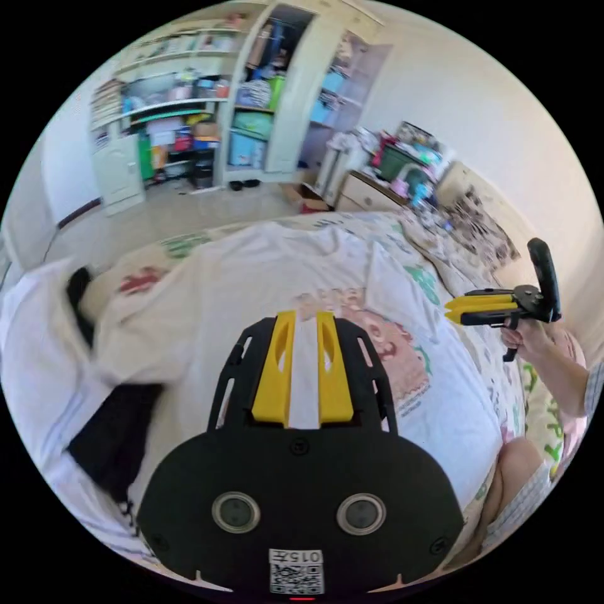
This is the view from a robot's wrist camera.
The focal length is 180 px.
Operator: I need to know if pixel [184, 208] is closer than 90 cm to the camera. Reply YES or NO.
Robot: NO.
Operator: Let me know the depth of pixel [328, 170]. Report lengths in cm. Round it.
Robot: 154 cm.
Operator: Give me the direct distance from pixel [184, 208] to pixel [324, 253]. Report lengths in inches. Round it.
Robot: 66 in.
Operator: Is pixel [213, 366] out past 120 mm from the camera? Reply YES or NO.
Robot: YES.
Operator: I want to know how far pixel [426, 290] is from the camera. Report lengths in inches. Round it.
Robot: 20 in.
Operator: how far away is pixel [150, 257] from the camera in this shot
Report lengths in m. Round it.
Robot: 0.30 m.
